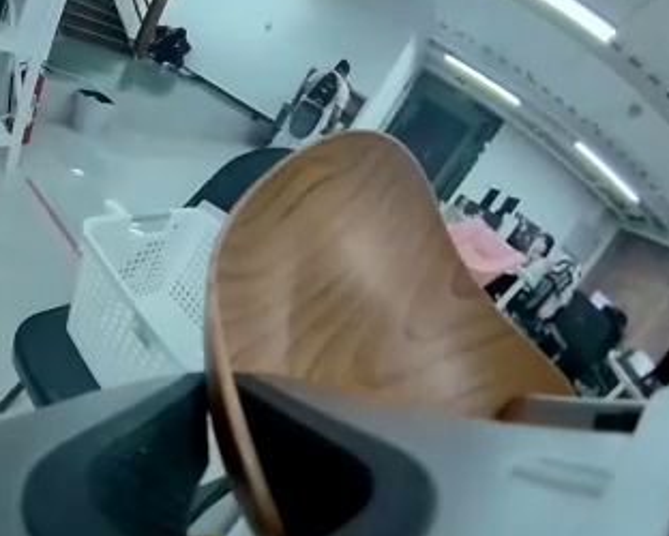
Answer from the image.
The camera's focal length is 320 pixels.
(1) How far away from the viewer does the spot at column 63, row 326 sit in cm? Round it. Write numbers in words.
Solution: Thirty-eight centimetres
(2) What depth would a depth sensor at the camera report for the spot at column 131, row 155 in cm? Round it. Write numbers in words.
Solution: One hundred seventy-four centimetres
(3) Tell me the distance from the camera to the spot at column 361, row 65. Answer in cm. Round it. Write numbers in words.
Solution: Three hundred eighty centimetres
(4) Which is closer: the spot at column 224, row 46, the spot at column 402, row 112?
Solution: The spot at column 224, row 46
